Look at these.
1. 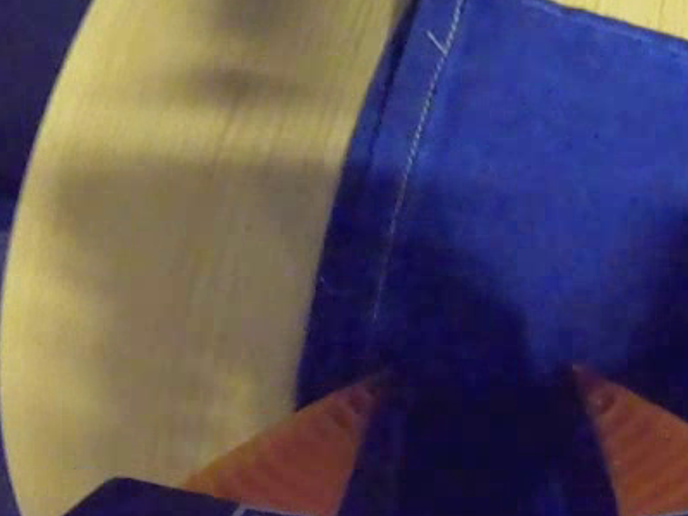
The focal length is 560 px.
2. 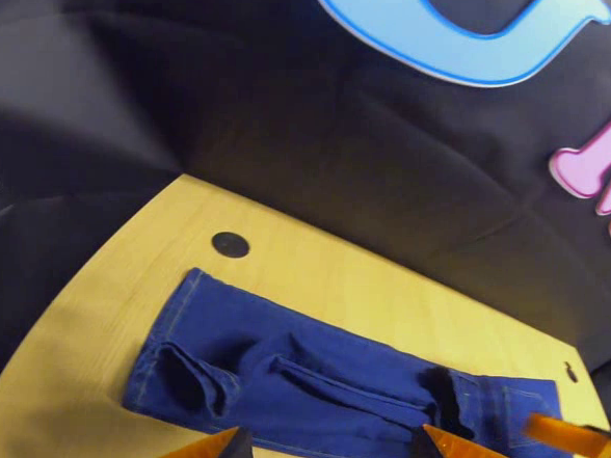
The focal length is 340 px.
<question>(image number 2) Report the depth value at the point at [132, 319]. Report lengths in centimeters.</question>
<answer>29.2 centimetres</answer>
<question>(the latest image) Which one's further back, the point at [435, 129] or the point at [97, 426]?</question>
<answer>The point at [435, 129]</answer>
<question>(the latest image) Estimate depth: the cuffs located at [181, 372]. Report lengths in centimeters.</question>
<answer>24.5 centimetres</answer>
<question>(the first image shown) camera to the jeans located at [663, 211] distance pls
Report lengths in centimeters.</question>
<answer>14.6 centimetres</answer>
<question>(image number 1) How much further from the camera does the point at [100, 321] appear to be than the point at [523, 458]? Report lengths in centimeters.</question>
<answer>2.9 centimetres</answer>
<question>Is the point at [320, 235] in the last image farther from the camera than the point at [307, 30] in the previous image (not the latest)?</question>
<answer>Yes</answer>
